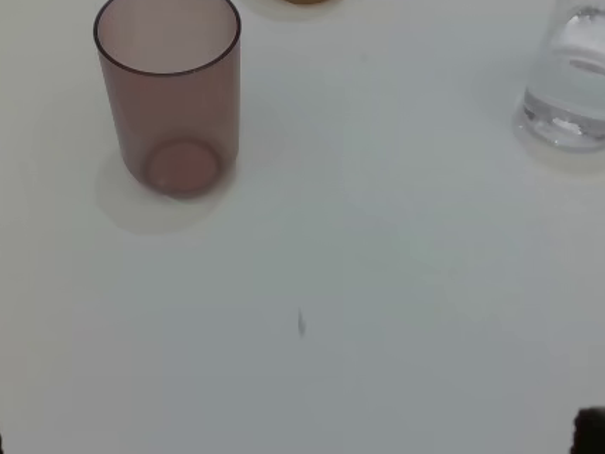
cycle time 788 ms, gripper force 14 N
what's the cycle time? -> 788 ms
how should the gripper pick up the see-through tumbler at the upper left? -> Gently by the sides, keeping it upright.
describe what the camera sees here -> A white surface seen from above with a few objects near its top edge and dark gripper parts at the lower corners.
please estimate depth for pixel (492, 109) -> 49.0 cm
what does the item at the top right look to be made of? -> It looks like clear glass or clear plastic.
